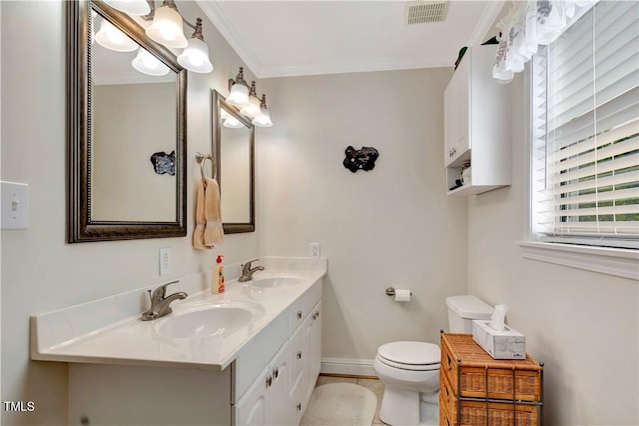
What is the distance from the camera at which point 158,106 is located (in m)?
1.52

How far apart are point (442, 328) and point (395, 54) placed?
2112mm

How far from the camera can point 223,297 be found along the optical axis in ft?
5.57

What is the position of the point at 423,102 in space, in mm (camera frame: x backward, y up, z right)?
(-2607, 857, 810)

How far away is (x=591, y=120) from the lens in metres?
1.20

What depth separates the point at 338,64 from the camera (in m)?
2.67

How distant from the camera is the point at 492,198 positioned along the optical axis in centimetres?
201

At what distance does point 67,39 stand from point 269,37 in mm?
1490

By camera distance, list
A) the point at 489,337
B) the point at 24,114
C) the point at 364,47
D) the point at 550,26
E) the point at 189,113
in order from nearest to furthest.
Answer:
1. the point at 24,114
2. the point at 550,26
3. the point at 489,337
4. the point at 189,113
5. the point at 364,47

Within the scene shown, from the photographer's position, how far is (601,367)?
3.60 ft

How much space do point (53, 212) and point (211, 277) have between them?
953 millimetres

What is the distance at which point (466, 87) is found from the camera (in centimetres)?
179

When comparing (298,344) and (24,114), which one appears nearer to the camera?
(24,114)

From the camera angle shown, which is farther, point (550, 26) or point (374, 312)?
point (374, 312)

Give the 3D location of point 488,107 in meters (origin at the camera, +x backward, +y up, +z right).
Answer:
(-1.75, 0.55, 0.88)

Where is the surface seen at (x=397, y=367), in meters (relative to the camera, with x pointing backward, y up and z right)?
(-1.96, -0.90, 0.46)

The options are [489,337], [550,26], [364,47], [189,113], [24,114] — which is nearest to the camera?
[24,114]

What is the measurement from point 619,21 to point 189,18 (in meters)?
1.85

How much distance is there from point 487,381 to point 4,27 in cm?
197

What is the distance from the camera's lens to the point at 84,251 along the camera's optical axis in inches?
44.4

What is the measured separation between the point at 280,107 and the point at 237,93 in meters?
0.81

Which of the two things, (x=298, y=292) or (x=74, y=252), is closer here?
(x=74, y=252)

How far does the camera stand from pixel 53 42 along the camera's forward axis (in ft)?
3.34
